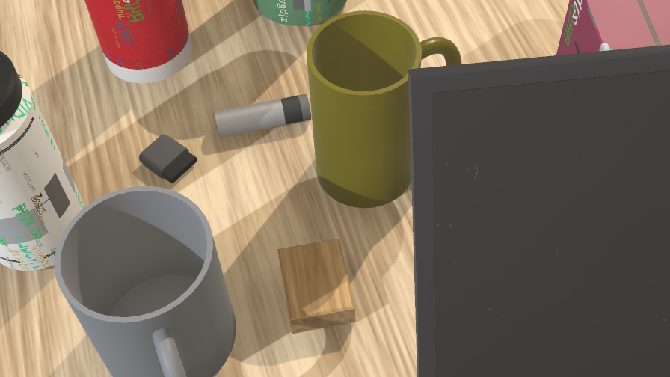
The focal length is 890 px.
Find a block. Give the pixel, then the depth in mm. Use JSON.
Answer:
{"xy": [316, 286], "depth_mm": 530}

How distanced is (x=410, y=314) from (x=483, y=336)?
3.27 inches

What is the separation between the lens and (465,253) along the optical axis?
43.5cm

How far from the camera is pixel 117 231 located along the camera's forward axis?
50.4 centimetres

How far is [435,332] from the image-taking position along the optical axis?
45.9 cm

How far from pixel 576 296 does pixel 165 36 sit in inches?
13.29

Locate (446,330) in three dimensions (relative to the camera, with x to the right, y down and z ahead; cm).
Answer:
(5.7, 7.3, 45.9)

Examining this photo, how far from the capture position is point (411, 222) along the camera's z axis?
0.58 metres

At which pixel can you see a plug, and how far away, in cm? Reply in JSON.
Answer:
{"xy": [167, 158], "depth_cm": 59.9}

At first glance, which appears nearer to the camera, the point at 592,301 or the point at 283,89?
the point at 592,301

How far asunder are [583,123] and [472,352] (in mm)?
138

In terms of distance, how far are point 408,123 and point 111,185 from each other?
0.687 feet

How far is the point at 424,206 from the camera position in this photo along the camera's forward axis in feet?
1.38

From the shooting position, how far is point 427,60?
657 millimetres

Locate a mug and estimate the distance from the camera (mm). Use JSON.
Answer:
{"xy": [369, 120], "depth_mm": 510}

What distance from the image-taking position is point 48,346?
1.757 feet

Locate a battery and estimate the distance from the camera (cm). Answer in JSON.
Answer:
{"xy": [262, 115], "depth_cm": 61.1}

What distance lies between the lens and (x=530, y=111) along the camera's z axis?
15.67 inches

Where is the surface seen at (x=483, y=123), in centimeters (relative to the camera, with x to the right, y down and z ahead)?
(6.6, -2.9, 39.9)

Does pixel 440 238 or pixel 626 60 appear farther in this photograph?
pixel 440 238

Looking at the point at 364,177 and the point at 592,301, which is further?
the point at 364,177
